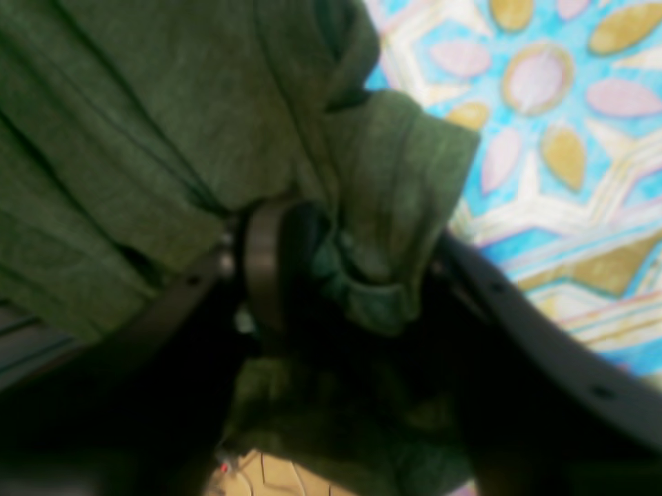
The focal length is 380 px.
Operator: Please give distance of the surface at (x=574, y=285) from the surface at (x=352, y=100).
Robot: Straight-line distance, the surface at (x=574, y=285) to the surface at (x=352, y=100): 8.0 centimeters.
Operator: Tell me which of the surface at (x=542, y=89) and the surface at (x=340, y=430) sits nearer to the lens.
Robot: From the camera's viewpoint, the closer of the surface at (x=542, y=89) and the surface at (x=340, y=430) is the surface at (x=542, y=89).
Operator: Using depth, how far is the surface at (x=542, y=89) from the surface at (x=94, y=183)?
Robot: A string stretched from the surface at (x=542, y=89) to the surface at (x=94, y=183) would measure 14.3 centimeters.
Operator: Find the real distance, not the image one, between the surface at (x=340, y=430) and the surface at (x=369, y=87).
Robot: Measured in 3D, the distance from the surface at (x=340, y=430) to the surface at (x=369, y=87) is 10.4 centimeters.
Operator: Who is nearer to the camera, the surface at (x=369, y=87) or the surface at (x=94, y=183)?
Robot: Of the surface at (x=369, y=87) and the surface at (x=94, y=183), the lower depth value goes to the surface at (x=369, y=87).
